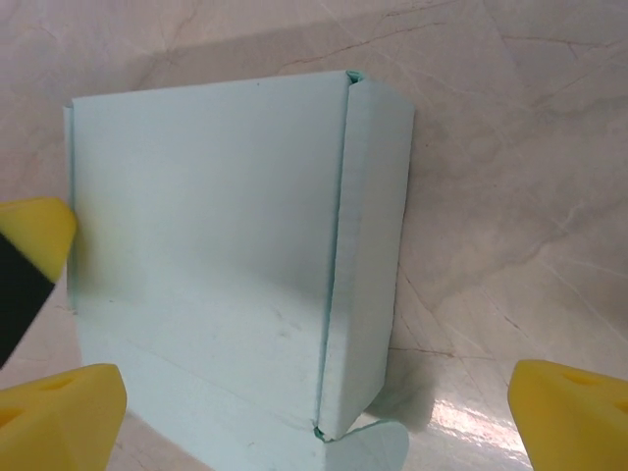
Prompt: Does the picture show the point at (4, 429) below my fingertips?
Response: yes

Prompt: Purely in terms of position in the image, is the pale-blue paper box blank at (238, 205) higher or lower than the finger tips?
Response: higher

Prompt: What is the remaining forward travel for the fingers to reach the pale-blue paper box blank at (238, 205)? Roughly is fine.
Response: 5 cm

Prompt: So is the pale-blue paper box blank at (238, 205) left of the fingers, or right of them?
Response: left

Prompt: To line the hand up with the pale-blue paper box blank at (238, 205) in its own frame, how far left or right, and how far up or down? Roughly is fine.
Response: left: 2 cm, then up: 3 cm

